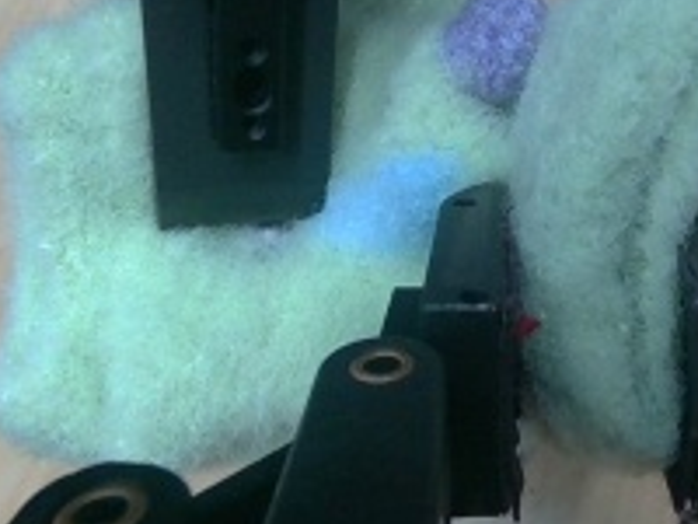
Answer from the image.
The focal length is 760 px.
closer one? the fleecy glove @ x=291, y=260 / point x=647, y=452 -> point x=647, y=452
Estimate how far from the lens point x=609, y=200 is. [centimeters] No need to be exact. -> 8
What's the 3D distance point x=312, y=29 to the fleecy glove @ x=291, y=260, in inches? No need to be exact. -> 1
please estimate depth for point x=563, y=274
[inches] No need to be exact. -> 3
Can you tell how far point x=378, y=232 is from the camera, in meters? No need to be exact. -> 0.10
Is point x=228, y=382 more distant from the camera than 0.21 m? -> Nope
